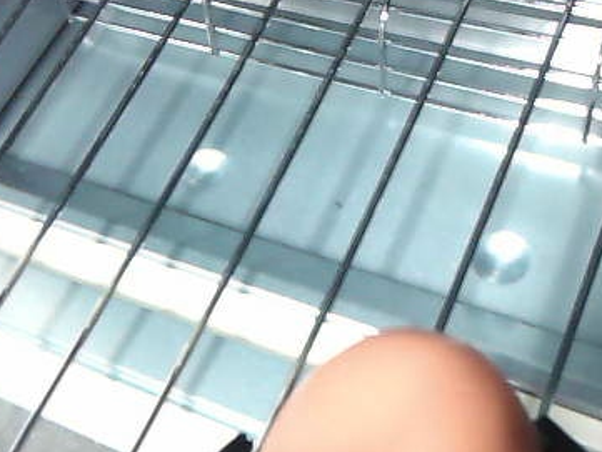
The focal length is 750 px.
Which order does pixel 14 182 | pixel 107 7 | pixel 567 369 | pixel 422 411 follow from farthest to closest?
pixel 107 7 > pixel 14 182 > pixel 567 369 > pixel 422 411

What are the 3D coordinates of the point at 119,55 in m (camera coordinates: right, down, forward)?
(-0.065, -0.061, 0.286)

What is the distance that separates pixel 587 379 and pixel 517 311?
0.087ft

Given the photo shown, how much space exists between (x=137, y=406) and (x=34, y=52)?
0.456 feet

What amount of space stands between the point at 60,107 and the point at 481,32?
5.84 inches

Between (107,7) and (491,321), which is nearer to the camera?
(491,321)

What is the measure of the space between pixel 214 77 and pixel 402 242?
3.79 inches

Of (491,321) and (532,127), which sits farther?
(532,127)

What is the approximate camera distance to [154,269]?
0.22 m

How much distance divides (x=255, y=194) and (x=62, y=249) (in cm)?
6.0

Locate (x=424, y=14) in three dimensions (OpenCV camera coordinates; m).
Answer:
(0.041, -0.070, 0.249)

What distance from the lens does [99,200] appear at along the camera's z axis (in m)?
0.25

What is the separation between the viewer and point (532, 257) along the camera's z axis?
0.683ft

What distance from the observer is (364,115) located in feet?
0.81

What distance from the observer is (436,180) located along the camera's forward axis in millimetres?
229

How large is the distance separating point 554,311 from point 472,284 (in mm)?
24

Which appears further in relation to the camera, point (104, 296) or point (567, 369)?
point (104, 296)

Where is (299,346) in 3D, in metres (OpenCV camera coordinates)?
(0.000, 0.032, 0.197)

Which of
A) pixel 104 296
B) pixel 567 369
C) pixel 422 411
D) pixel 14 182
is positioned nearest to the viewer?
pixel 422 411

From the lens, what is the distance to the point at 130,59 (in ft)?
0.93

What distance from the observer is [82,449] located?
0.23 m

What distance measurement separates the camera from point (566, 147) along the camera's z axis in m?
0.22

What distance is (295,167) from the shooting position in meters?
0.24
